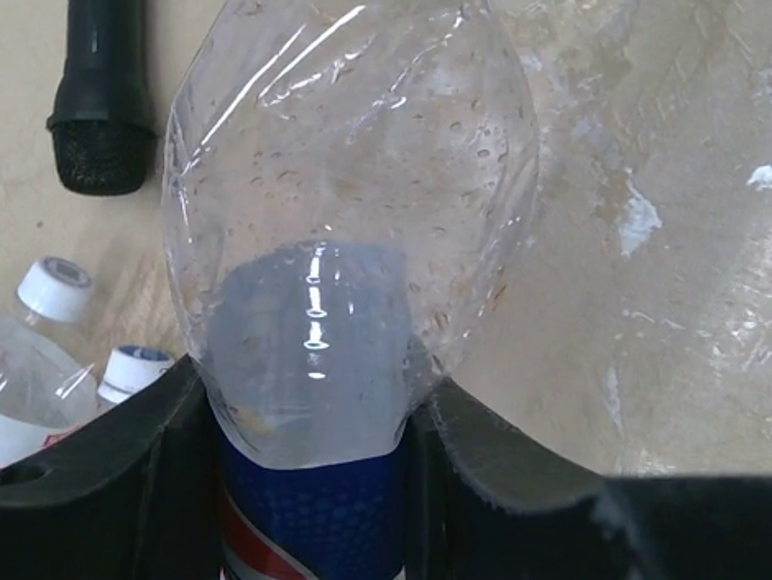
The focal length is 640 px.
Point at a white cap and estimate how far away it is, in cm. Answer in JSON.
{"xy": [56, 285], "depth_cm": 28.5}
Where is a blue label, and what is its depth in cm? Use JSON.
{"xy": [312, 536], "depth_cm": 10.0}
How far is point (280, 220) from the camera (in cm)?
8.3
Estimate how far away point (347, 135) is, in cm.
8.1
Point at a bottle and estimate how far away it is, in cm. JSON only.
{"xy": [352, 142], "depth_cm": 8.1}
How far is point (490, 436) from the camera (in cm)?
8.5
